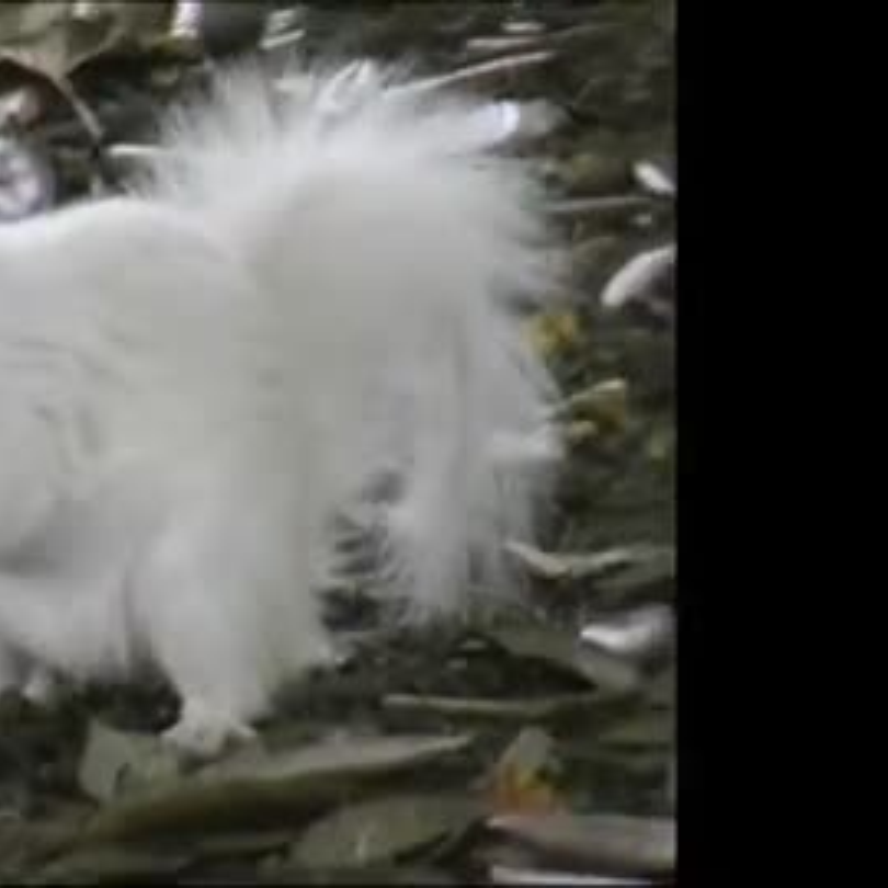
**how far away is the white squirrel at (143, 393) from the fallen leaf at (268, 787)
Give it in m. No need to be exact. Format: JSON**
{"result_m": 0.1}

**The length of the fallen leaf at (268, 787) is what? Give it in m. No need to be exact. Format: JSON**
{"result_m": 0.1}

